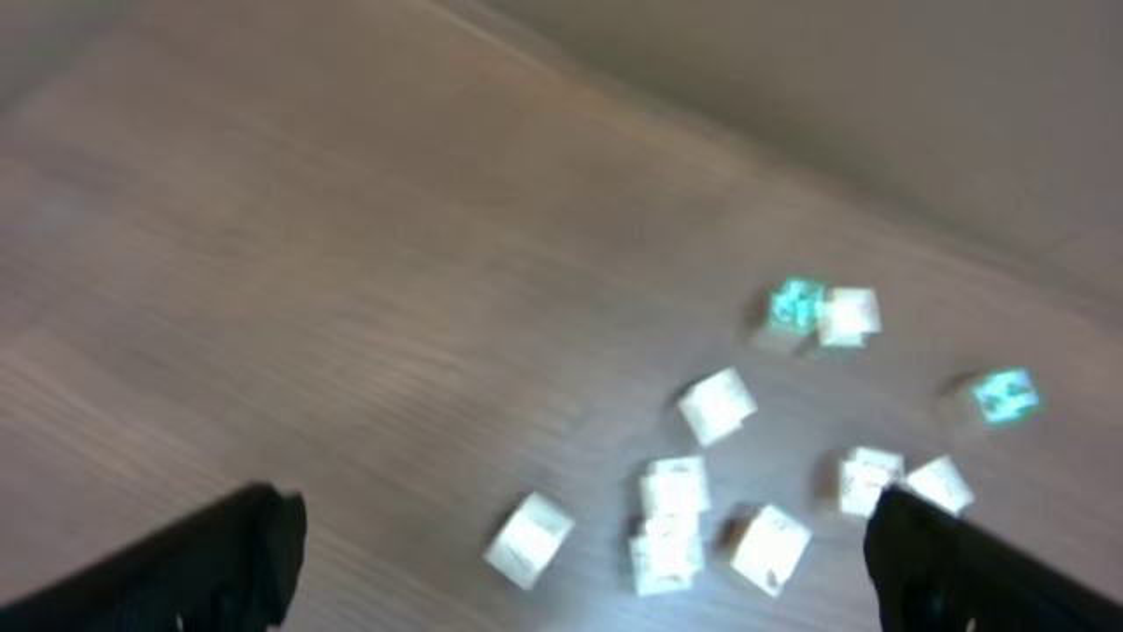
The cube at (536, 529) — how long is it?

At full length, the cube at (536, 529) measures close to 4.7 cm.

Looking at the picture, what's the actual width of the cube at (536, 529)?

The width across the cube at (536, 529) works out to 3.0 cm.

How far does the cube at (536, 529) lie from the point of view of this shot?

As far as I can tell, the cube at (536, 529) is 31.3 cm from the camera.

